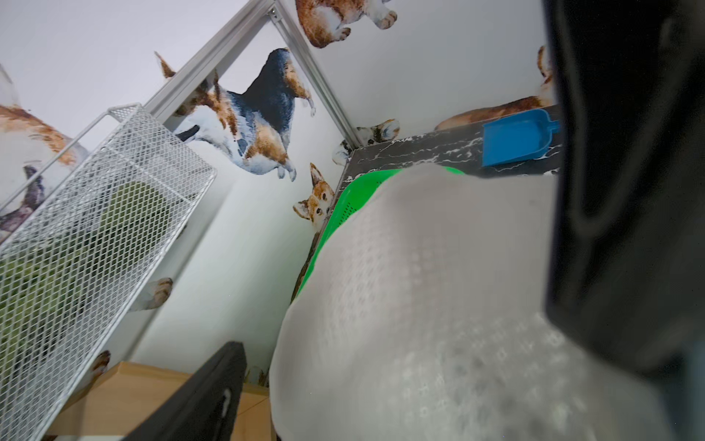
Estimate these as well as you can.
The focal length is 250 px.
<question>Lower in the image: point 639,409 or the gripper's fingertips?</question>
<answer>point 639,409</answer>
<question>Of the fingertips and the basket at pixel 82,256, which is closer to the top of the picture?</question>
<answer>the basket at pixel 82,256</answer>
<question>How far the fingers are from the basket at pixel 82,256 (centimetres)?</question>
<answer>around 28.5 centimeters</answer>
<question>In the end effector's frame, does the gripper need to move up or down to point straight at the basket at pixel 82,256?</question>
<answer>down</answer>
